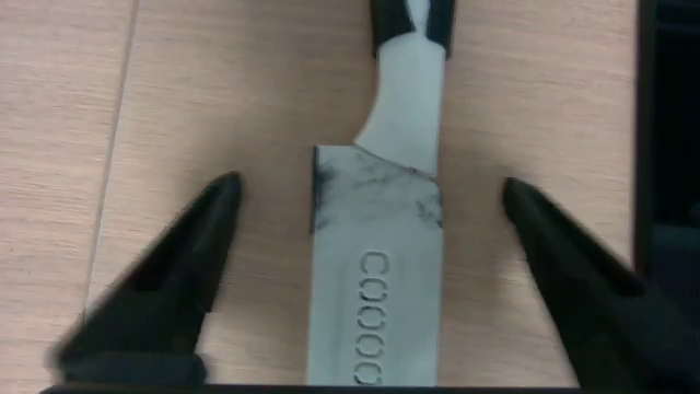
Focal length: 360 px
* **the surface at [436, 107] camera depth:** 13.0 cm
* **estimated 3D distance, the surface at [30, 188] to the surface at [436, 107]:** 14.9 cm
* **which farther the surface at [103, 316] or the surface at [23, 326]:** The surface at [23, 326]
